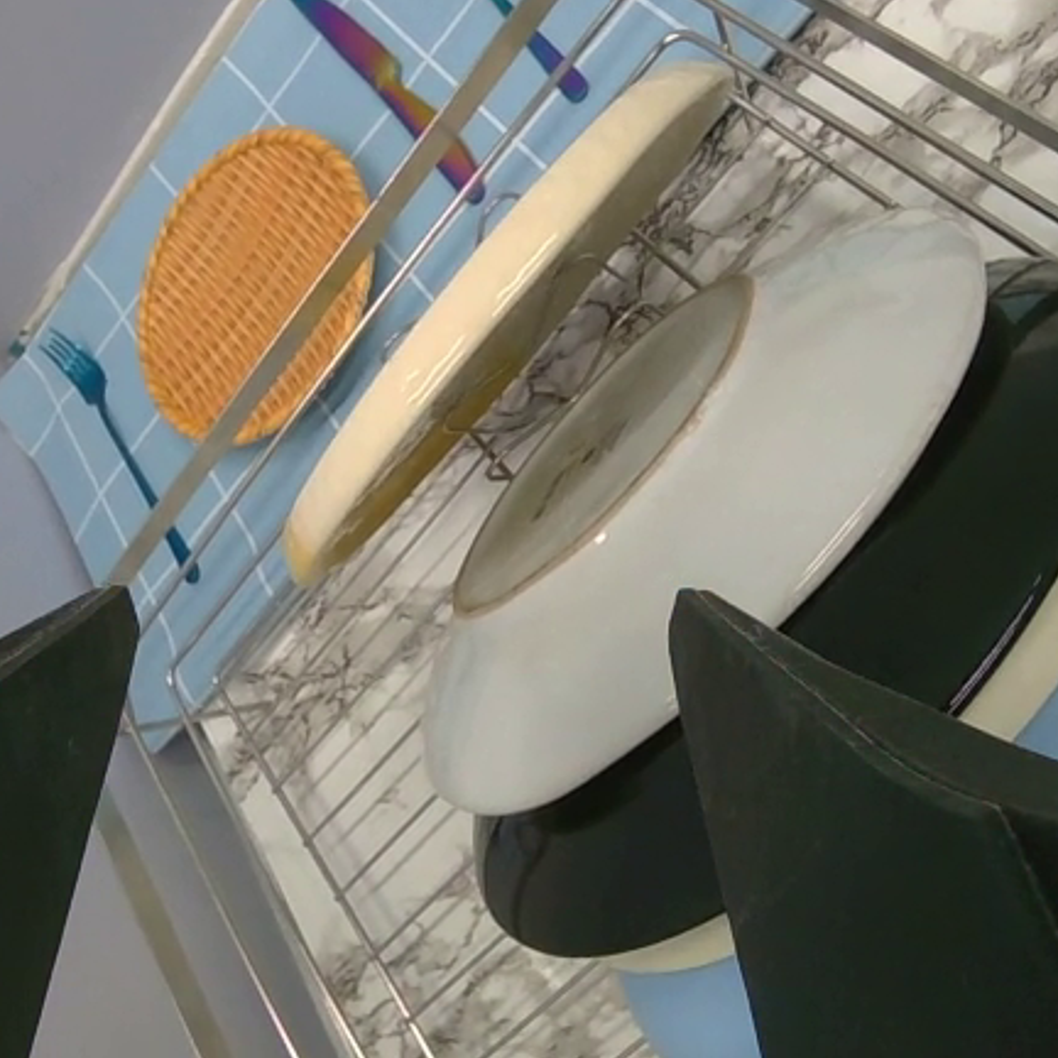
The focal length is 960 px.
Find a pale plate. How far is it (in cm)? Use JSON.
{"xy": [527, 275], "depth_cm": 21.7}
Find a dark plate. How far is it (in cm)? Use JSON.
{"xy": [606, 870], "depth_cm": 20.5}
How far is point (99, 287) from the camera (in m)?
0.637
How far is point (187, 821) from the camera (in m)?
0.523
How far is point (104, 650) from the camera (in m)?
0.137
